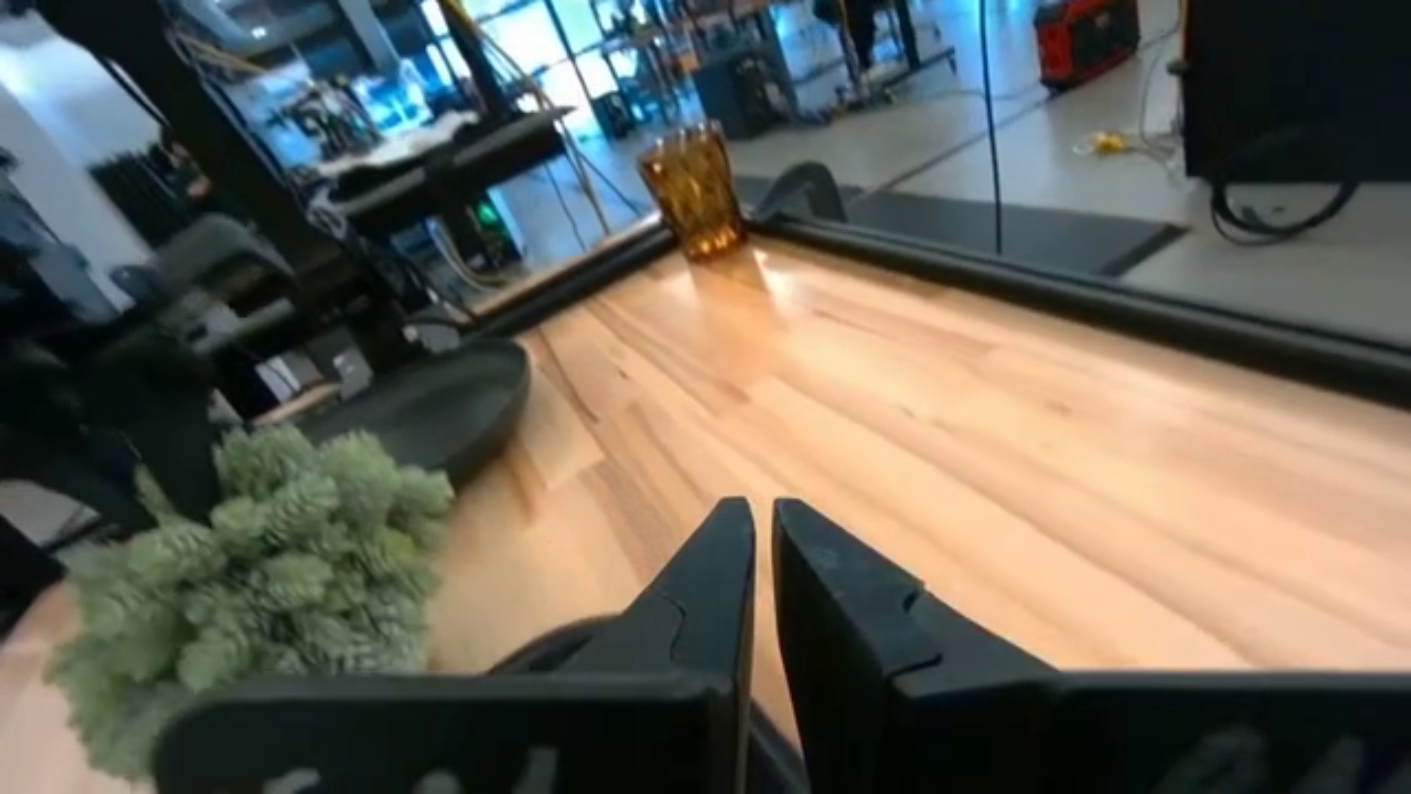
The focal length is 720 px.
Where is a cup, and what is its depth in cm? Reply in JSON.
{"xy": [684, 166], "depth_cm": 67.3}
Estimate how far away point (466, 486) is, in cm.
50.5
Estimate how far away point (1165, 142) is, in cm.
279.5
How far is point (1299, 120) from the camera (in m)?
2.051
